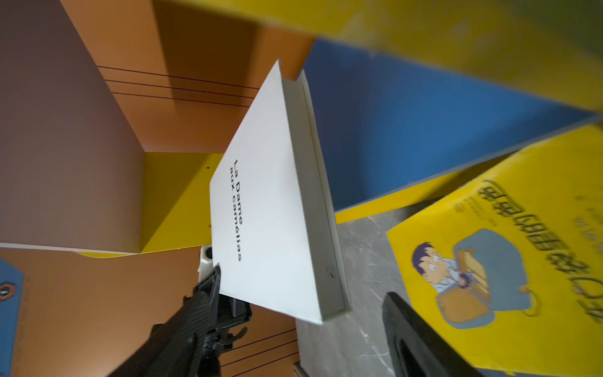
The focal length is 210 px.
Operator: Would a block dropped immediately to the image-left of the large white book at <275, 241> crowd the space between the large white book at <275, 241> and the yellow cartoon book at <499, 253>?
Robot: no
Operator: If this photo were cropped to just its right half, would most of the yellow cartoon book at <499, 253> survive the crop?
Robot: yes
